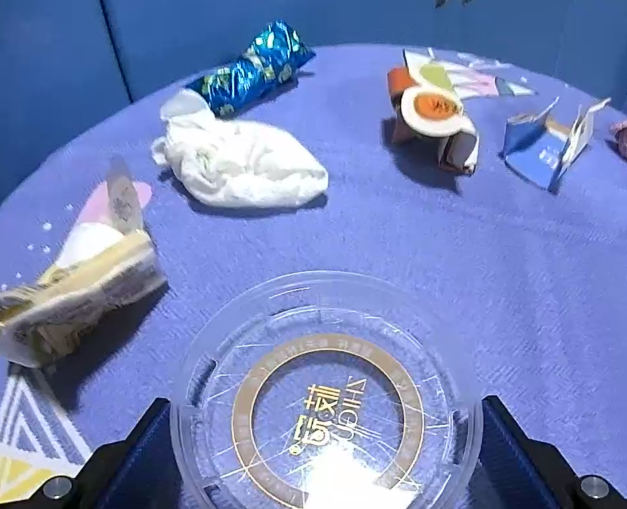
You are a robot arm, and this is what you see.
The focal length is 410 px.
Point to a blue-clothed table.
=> (493, 272)
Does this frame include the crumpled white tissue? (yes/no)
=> yes
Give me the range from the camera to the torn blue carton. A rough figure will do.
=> 210 millimetres
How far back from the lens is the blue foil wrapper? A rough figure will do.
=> 224 millimetres
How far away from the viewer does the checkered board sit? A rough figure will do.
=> not in frame
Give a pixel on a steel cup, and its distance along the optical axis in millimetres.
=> no steel cup in this image
